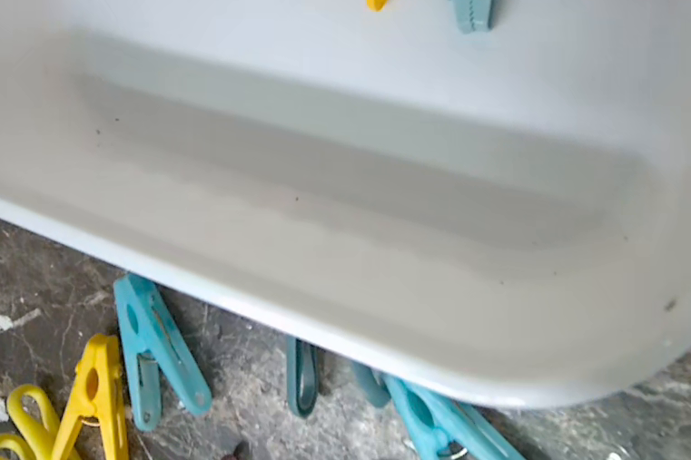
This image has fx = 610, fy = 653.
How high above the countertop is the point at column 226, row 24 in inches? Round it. Its height is 0 inches.
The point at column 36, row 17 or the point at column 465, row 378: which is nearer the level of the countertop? The point at column 36, row 17 is lower.
